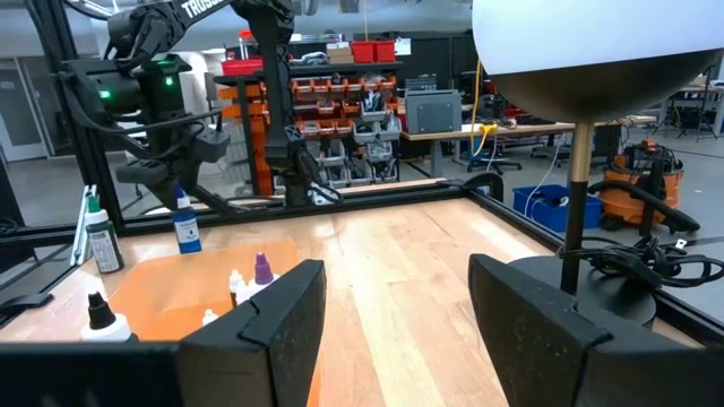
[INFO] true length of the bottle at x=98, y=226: 119mm
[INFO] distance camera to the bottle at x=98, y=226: 538mm
